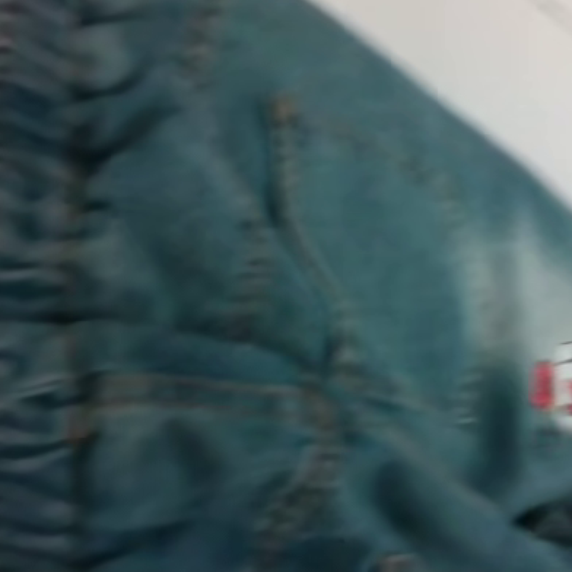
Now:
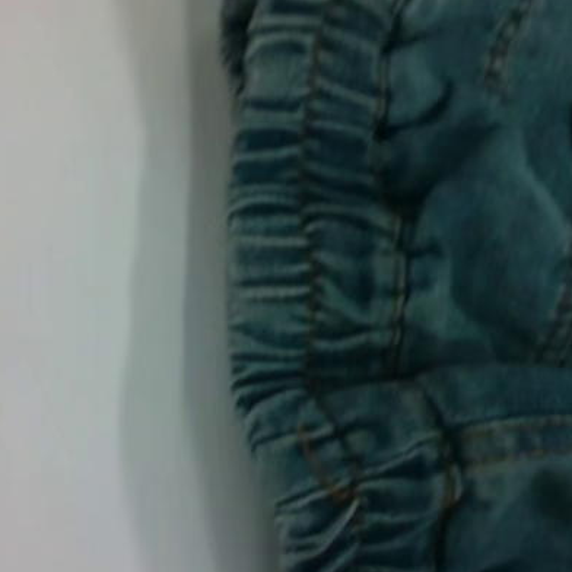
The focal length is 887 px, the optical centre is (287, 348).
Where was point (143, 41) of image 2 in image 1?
out of view
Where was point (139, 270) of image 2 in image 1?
out of view
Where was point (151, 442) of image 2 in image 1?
out of view
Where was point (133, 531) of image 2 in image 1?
out of view
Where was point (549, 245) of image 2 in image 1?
[228, 209]
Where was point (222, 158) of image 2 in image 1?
out of view
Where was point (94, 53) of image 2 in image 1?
out of view
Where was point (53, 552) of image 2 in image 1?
out of view
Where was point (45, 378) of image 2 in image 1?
out of view
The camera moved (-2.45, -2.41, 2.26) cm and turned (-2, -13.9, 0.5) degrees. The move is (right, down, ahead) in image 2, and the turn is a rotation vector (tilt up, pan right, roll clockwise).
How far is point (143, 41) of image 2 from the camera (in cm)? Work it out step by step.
Same point in image 1: out of view, so can't triangulate
Depth ≈ 21.7 cm
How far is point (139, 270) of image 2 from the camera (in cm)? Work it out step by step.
Same point in image 1: out of view, so can't triangulate
Depth ≈ 20.6 cm
